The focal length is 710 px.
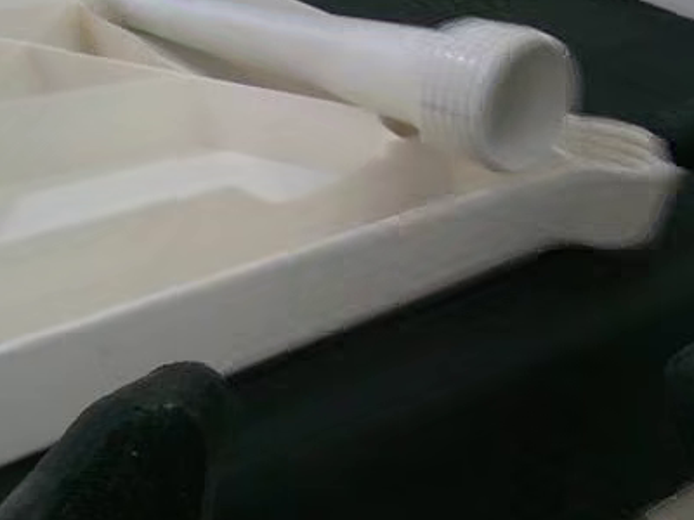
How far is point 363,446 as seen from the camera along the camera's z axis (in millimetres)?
201

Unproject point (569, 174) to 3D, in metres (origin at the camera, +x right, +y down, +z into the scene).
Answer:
(0.077, -0.030, 0.240)

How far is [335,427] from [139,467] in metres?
0.132

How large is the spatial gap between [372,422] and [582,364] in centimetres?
7.5

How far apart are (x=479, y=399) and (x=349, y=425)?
0.044 metres

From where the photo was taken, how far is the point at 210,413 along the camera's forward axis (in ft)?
0.292

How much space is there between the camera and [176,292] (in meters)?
0.190

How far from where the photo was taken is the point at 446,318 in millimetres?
240

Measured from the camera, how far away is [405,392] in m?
0.213

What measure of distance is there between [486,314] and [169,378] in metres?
0.167

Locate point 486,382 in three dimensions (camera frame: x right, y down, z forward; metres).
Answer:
(0.044, 0.039, 0.218)

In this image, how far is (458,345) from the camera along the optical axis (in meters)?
0.229

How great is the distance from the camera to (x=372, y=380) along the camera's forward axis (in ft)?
0.708

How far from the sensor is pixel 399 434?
0.207 m

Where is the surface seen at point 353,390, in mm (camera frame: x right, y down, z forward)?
(2, 40, 212)

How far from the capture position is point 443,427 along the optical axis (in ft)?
0.693

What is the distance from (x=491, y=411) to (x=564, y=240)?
8.0 centimetres
